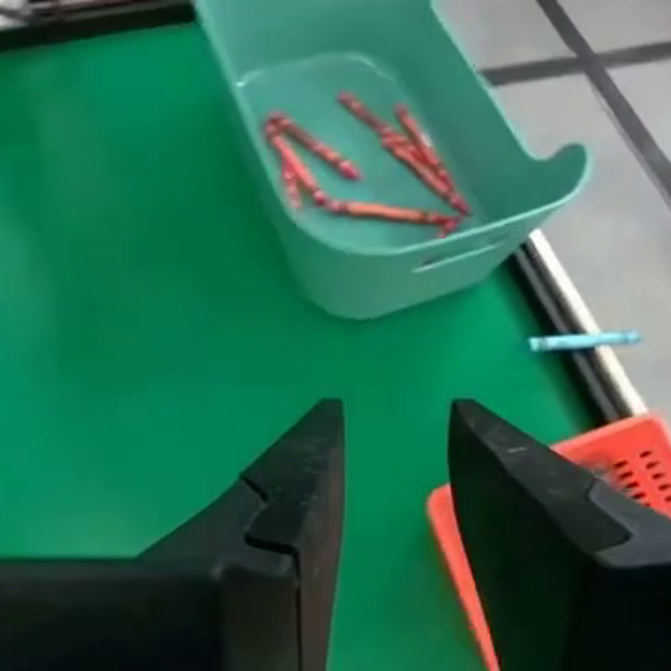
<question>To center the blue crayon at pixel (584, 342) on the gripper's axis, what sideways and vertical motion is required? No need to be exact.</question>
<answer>right 15 cm, down 9 cm</answer>
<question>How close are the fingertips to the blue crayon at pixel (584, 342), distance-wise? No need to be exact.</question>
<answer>about 33 cm</answer>
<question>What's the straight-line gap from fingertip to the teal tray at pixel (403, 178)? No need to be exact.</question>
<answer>about 39 cm</answer>
